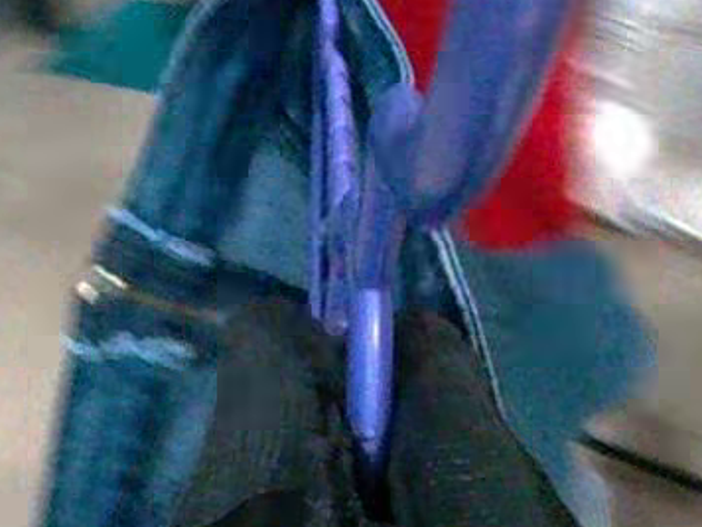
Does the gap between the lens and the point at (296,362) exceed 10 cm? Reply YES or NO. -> NO.
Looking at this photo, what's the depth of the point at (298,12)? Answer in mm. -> 156 mm.
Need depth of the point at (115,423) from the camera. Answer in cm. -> 19.7 cm.
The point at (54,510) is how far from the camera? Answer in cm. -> 19.2 cm.
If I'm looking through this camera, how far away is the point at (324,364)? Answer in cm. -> 7.7 cm.
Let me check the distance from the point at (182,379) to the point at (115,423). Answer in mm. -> 20 mm.
